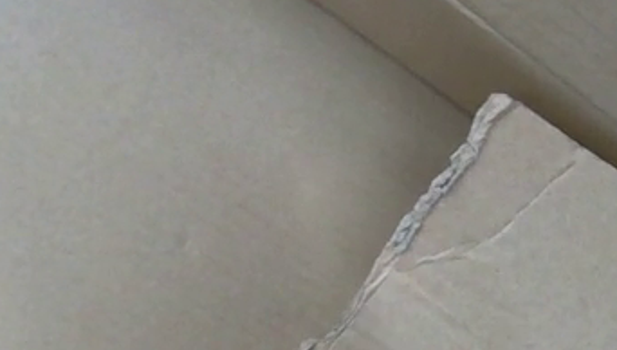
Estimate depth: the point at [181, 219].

Around 191 mm.

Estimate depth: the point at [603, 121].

Around 151 mm.

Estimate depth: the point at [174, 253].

Around 192 mm.

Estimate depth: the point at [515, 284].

Around 144 mm.

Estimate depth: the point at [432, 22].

Around 159 mm.

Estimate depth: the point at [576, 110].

Around 153 mm.

